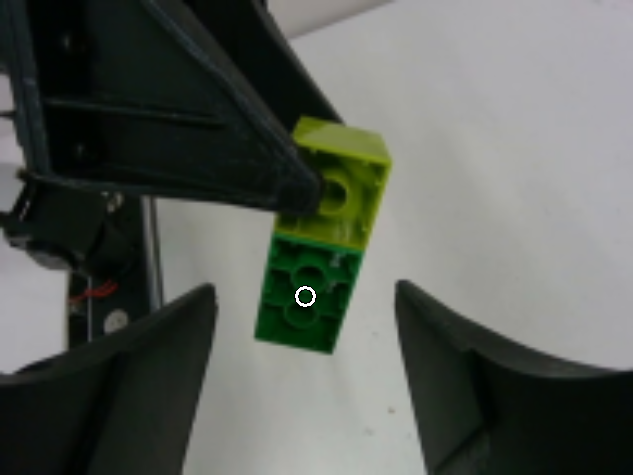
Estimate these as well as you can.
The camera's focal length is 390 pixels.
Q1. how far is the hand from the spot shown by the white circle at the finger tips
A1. 0.007 metres

